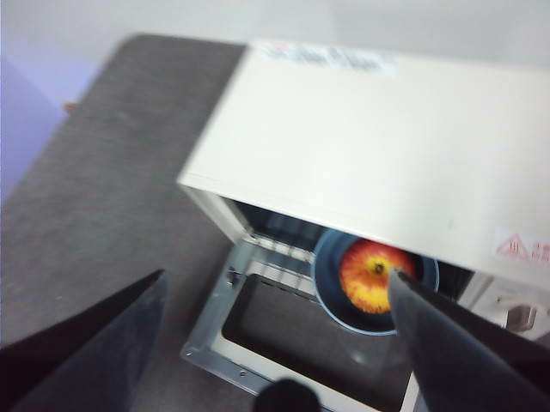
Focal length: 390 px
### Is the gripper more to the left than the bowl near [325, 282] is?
yep

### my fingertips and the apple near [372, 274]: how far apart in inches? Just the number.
9.6

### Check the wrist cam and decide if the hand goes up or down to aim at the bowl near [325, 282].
down

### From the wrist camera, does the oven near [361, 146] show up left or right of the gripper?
right

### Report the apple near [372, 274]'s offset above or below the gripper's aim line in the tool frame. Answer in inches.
down 4.6

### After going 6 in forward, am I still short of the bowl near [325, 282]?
yep

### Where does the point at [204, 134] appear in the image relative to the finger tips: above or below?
above

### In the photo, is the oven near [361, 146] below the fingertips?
nope

